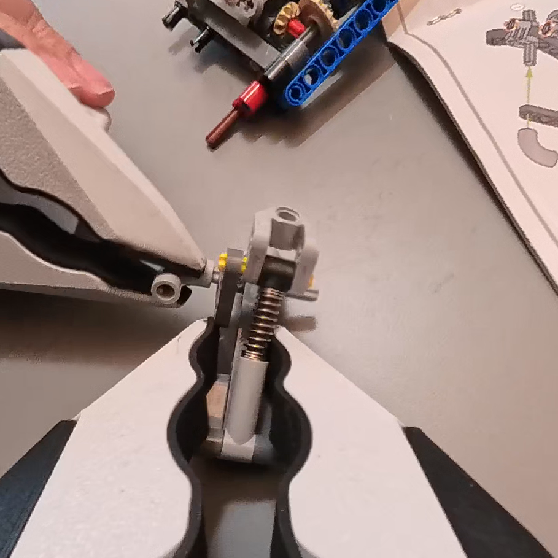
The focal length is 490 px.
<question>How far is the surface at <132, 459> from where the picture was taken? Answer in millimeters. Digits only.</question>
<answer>79</answer>
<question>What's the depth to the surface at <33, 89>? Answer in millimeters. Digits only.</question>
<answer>116</answer>
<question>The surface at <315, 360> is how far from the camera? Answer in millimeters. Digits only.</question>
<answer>113</answer>
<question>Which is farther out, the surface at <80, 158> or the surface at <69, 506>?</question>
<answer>surface at <80, 158></answer>
